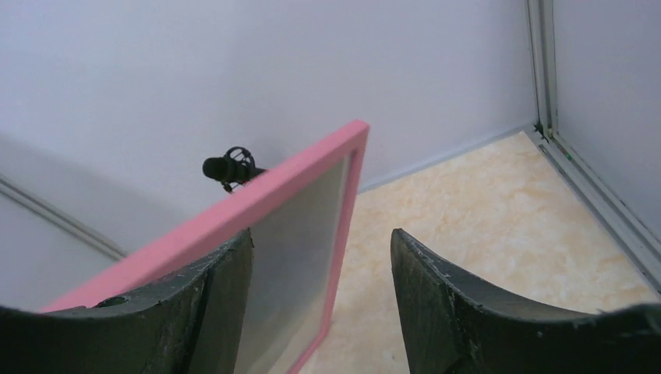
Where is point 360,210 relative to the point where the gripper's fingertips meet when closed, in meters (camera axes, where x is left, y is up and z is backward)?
(-0.075, -0.031, -0.663)

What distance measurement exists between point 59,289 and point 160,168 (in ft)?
1.37

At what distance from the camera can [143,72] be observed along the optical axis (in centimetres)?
66.1

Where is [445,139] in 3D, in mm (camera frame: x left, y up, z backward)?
(-267, 115, -785)

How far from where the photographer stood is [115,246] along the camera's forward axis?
100.3cm

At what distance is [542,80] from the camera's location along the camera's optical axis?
0.67 m

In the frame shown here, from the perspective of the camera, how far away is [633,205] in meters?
0.54

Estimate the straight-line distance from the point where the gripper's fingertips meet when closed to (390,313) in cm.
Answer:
51.3

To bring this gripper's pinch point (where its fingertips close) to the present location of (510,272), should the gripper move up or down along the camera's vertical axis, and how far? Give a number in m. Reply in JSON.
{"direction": "down", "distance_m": 0.117}

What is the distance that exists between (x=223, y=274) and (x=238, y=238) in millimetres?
28

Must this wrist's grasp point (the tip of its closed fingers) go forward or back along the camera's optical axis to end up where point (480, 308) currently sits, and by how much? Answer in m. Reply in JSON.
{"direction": "back", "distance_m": 0.082}

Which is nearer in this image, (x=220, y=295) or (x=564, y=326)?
(x=564, y=326)

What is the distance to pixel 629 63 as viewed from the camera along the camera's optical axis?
0.43 meters

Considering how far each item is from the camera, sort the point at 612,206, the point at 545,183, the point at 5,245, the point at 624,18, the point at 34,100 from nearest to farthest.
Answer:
the point at 624,18 → the point at 612,206 → the point at 545,183 → the point at 34,100 → the point at 5,245

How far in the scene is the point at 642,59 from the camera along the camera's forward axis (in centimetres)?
41.3

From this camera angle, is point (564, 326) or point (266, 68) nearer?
point (564, 326)

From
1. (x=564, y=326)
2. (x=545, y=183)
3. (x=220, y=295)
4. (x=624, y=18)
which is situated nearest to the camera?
(x=564, y=326)

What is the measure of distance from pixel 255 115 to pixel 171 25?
22.5 cm

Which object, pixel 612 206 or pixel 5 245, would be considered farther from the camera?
pixel 5 245

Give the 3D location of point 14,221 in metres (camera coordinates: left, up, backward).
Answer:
(0.778, -0.080, -0.818)

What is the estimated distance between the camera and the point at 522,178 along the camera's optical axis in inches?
25.93

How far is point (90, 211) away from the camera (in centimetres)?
90.9

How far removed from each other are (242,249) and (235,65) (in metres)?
0.62

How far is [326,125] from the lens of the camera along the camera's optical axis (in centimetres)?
75.4

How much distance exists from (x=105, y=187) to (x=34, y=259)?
24.2cm

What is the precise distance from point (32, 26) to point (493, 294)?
0.83 metres

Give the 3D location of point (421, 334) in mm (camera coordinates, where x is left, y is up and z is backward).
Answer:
(-27, -44, -101)
